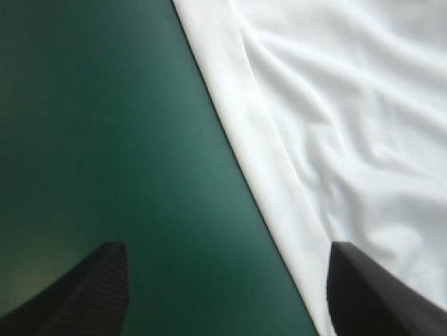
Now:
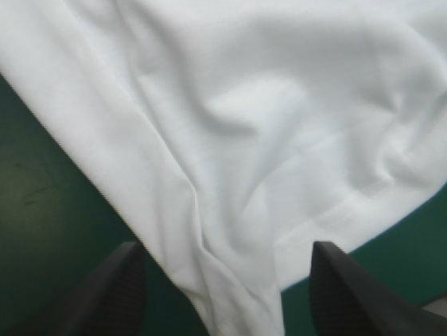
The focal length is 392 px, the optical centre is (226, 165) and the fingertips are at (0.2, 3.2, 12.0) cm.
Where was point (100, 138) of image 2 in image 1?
[301, 246]
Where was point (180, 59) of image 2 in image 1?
[355, 209]
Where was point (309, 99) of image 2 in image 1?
[424, 244]
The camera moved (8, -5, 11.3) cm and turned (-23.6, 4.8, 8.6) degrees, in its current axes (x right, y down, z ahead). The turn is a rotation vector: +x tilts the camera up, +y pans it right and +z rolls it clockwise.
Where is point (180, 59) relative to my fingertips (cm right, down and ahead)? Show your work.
In image 1: (355, 209)
Lens distortion: small
Without the rotation = (355, 209) rotated by (23.6, -4.8, -8.6) degrees = (317, 27)
Parallax in x = 317 - 180 = 137 px
Pixels from centre = 317 - 226 = 91 px
Depth = (focal length × move right - pixels from centre × move ahead) / parallax = (392 × 8 - 91 × 11.3) / 137 = (3136 - 1028.3) / 137 = 2107.7 / 137 = 15.4 cm
Right of the camera = (x - centre x) × depth / focal length = (180 - 226) × 15.4 / 392 = -1.8 cm
Down from the camera = (y - centre y) × depth / focal length = (59 - 165) × 15.4 / 392 = -4.2 cm
Offset = (right, down, depth) - fingertips = (-1.8, -4.2, 15.4) - (0.2, 3.2, 12.0) = (-2.0, -7.4, 3.4) cm
Between the fingers? no
